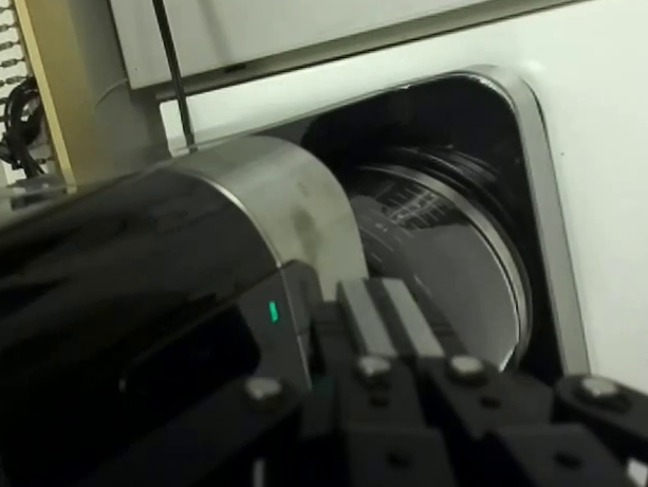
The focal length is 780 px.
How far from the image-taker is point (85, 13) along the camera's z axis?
64.1 cm

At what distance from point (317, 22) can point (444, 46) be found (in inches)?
7.53

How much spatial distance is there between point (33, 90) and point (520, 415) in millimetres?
511

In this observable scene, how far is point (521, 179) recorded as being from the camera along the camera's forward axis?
0.377 meters

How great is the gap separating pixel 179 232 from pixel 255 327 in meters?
0.027

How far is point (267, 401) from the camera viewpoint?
11.7 cm

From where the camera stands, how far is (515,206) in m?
0.380

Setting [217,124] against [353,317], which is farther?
[217,124]

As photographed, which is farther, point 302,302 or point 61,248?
point 302,302

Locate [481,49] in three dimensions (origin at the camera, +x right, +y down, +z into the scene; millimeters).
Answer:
(80, -100, 415)

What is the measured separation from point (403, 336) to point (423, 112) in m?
0.253

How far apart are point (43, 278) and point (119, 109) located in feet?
1.827

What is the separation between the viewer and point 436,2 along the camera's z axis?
1.791 feet

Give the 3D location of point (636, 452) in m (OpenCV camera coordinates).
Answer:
(0.045, 0.030, 0.118)

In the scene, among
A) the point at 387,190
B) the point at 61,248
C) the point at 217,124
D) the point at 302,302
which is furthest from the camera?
the point at 217,124

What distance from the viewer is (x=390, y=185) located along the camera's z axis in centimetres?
36.8

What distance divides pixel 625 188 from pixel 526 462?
330 millimetres

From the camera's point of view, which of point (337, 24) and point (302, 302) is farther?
point (337, 24)

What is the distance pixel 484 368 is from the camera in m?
0.133

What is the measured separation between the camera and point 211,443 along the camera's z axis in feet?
0.348

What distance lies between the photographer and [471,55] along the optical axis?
0.418 m

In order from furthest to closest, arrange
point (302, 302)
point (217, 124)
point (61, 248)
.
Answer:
point (217, 124)
point (302, 302)
point (61, 248)

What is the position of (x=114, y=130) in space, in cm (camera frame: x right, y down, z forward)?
(-17.8, -9.6, 64.7)
